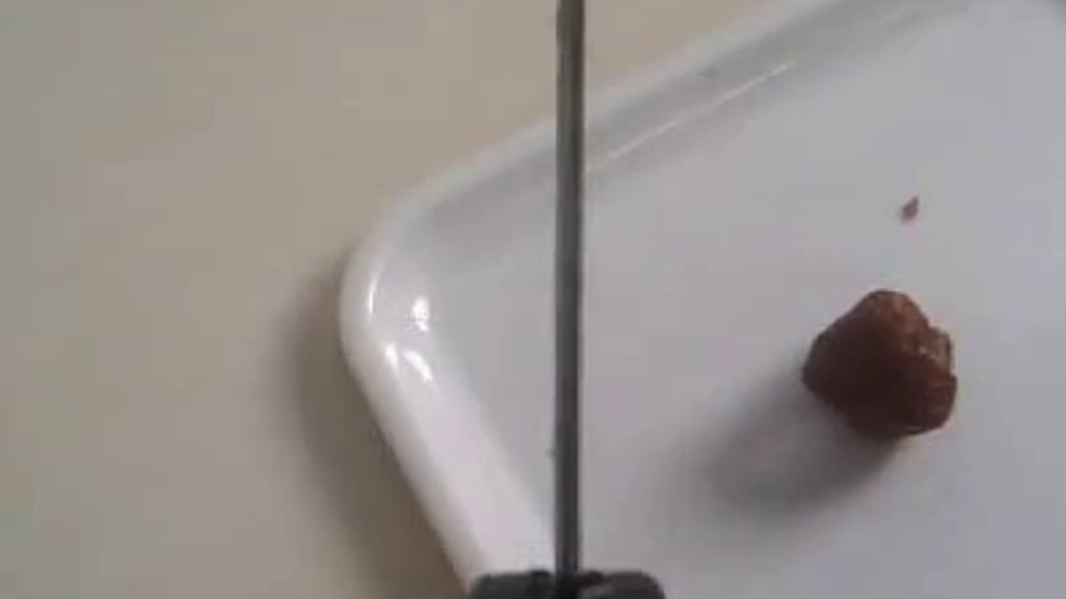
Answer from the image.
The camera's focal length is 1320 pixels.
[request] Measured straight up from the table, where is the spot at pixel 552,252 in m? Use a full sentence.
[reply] The spot at pixel 552,252 is 0.000 m above the table.
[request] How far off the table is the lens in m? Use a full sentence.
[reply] The camera is 0.236 m above the table.
